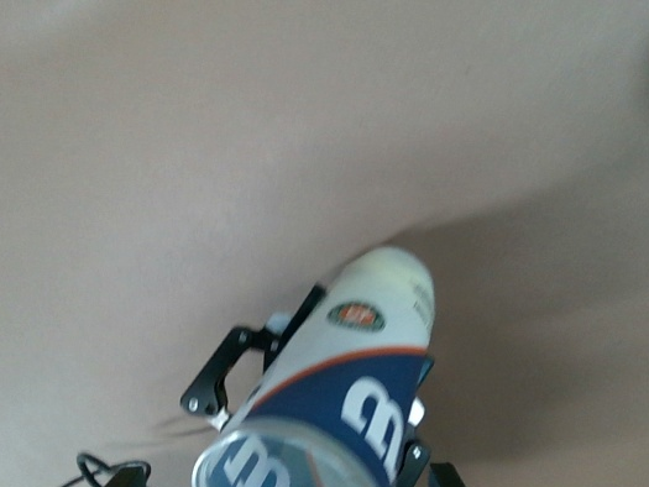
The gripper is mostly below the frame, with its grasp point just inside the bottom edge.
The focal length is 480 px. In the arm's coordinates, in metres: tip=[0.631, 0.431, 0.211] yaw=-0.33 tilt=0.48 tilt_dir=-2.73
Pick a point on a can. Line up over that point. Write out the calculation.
Can: pixel (347, 383)
Where the gripper would land: (294, 462)
Error right in the picture ≈ 0.013 m
Error up in the picture ≈ 0.021 m
Picture right, in the arm's axes = (cos(yaw), sin(yaw)) = (cos(-0.33), sin(-0.33)) = (0.946, -0.324)
Picture up, in the arm's axes = (-sin(yaw), cos(yaw)) = (0.324, 0.946)
Move = error right × picture right + error up × picture up = 0.013 × (0.946, -0.324) + 0.021 × (0.324, 0.946) = (0.019, 0.016) m
New position = tip + move = (0.631, 0.431) + (0.019, 0.016) = (0.650, 0.447) m
Length of the move = √(0.019² + 0.016²) = 0.025 m
Lined up before moving (within 0.02 m)? 0.025 ≥ 0.02, so no
